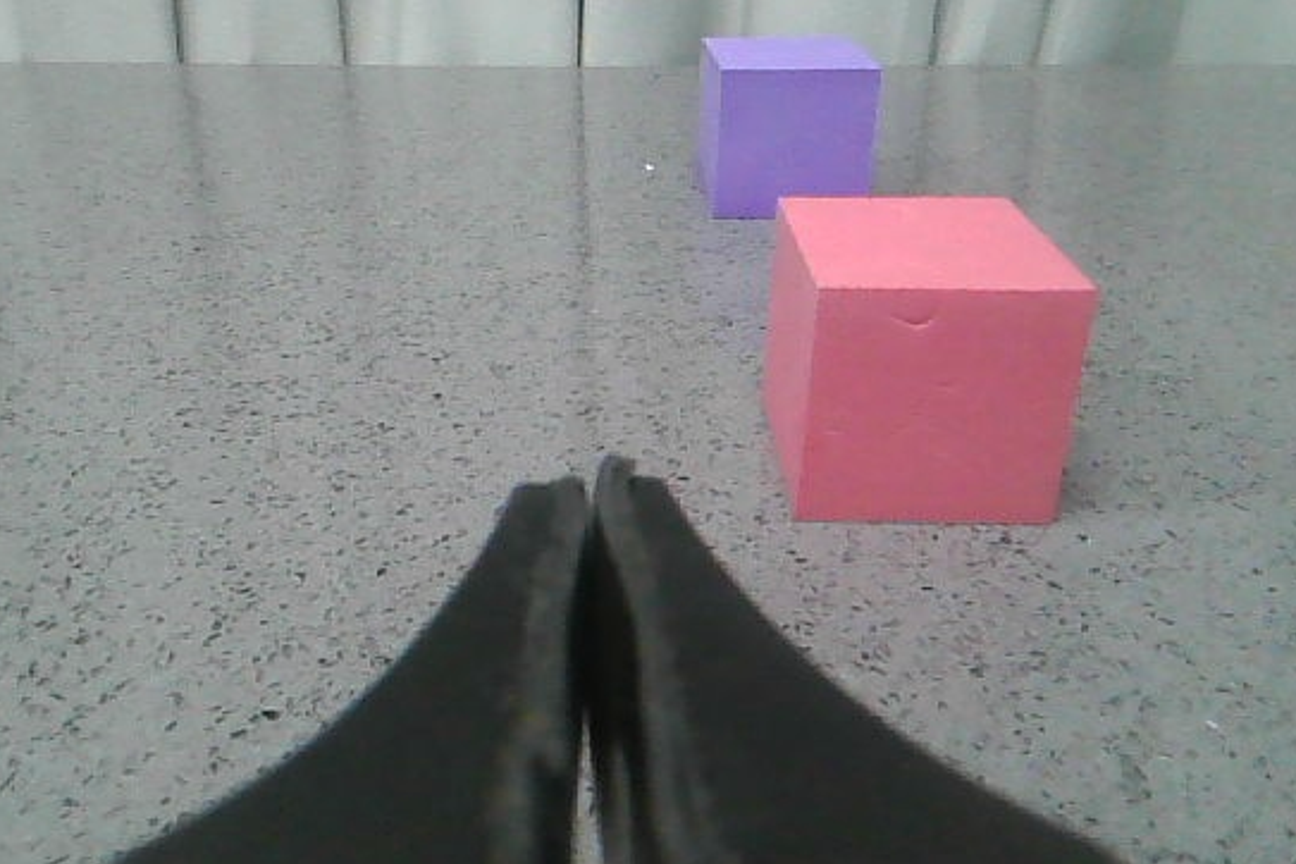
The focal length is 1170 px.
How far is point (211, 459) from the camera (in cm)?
29.8
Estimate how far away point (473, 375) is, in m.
0.338
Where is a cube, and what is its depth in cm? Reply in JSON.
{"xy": [932, 321], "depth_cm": 25.1}
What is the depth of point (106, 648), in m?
0.233
